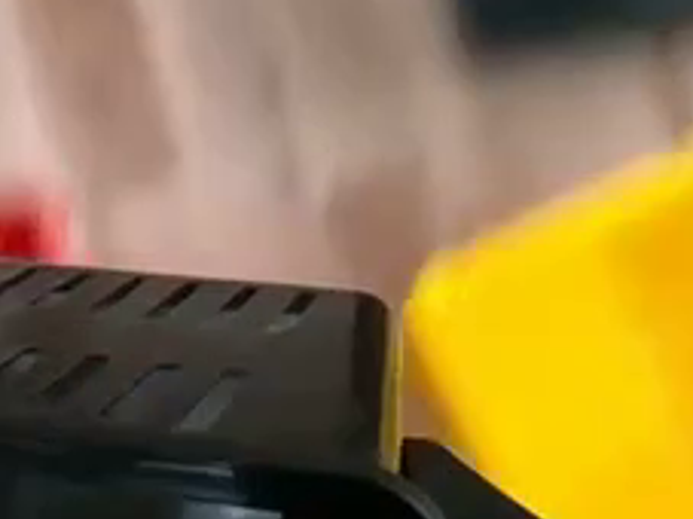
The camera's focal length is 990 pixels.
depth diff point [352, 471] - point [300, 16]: -29.4 cm.
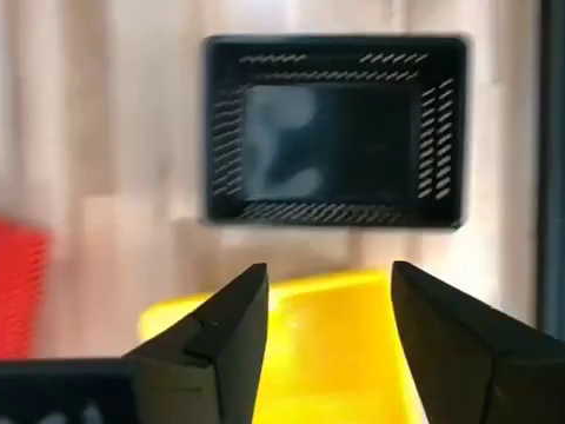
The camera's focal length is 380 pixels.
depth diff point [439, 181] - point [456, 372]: 19.5 cm.
